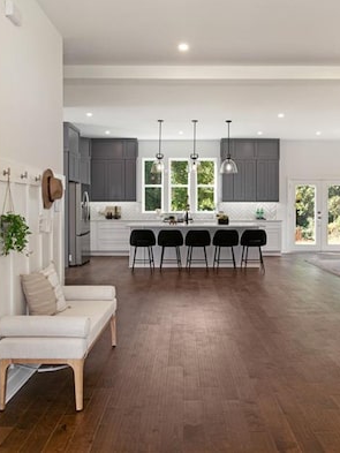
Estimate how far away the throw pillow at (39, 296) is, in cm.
342.8
